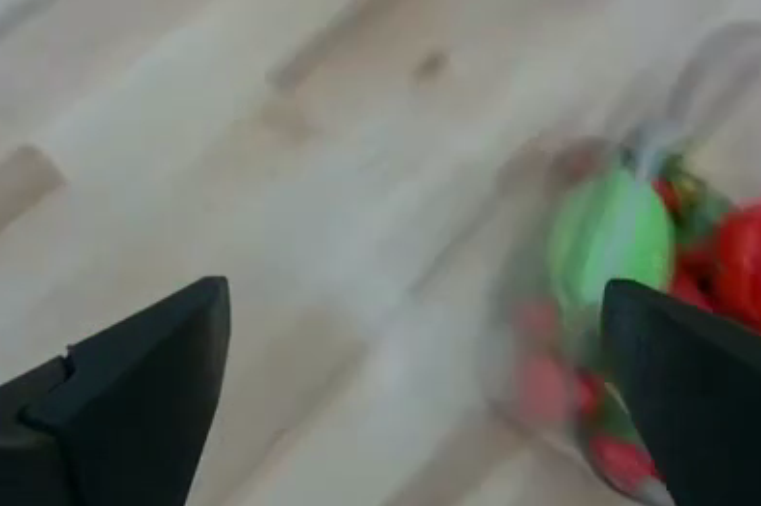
The tupperware at (744, 93) is located 12 inches from the end effector's fingertips.
